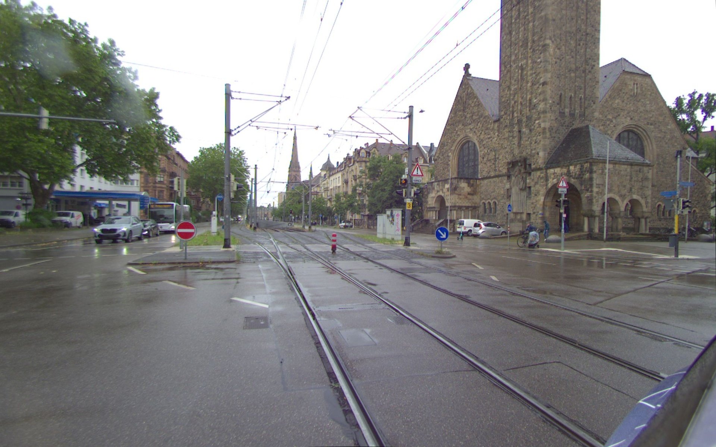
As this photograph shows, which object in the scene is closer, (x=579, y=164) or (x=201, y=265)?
(x=201, y=265)

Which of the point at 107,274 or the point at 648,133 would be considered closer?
the point at 107,274

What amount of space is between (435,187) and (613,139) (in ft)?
67.7

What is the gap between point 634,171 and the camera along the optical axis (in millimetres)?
32690

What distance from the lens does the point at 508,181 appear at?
41.7 metres

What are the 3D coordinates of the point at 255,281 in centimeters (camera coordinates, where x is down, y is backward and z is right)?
(141, -878, -231)

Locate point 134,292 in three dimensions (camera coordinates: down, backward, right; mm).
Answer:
(1452, -7629, -4505)

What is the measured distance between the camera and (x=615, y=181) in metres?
32.0

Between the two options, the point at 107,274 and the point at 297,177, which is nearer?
the point at 107,274

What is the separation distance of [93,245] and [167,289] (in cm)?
1731

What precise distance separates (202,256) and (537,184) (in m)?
34.4

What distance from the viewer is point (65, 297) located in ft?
23.4

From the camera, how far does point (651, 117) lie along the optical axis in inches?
1687

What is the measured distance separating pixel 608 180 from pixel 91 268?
36.6 metres

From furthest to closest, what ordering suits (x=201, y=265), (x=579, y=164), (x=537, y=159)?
1. (x=537, y=159)
2. (x=579, y=164)
3. (x=201, y=265)

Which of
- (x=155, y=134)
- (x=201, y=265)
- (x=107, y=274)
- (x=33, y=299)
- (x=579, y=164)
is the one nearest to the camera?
(x=33, y=299)

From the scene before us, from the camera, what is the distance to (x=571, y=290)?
26.4 ft

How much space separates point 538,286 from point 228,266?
871 centimetres

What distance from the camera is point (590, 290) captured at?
26.5 ft

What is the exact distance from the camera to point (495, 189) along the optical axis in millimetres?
43879

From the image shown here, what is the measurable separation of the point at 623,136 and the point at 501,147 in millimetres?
14135

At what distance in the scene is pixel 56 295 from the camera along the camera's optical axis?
733 cm

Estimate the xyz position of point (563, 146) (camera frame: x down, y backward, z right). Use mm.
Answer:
(-6873, -36359, 20629)
